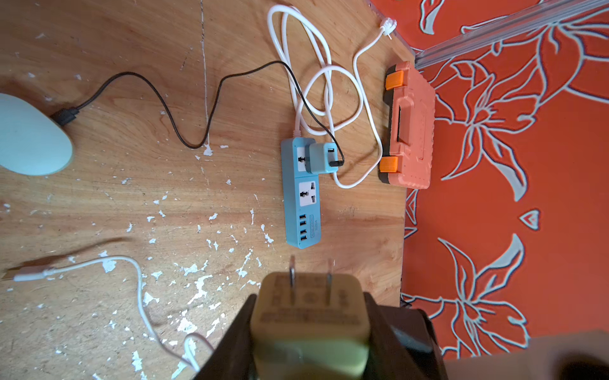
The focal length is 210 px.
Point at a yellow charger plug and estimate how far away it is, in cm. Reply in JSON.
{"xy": [309, 325], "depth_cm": 6.9}
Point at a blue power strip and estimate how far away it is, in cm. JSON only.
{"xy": [301, 182], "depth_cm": 32.1}
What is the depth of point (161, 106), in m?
0.230
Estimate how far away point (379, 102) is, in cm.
51.4
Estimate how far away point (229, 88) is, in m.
0.278
